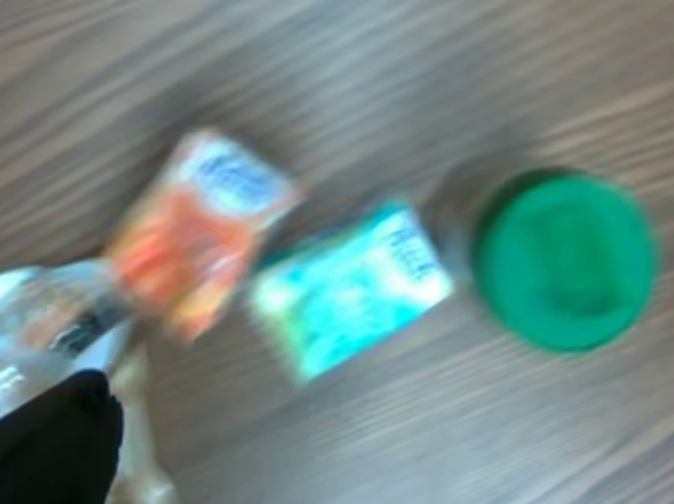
Query: Does the orange packet near column 184, row 245 fit in 0.028 m of space side to side?
Result: Nope
Query: please estimate depth for the orange packet near column 184, row 245
Result: 0.268 m
Query: How long do you think the orange packet near column 184, row 245 is?
Result: 0.078 m
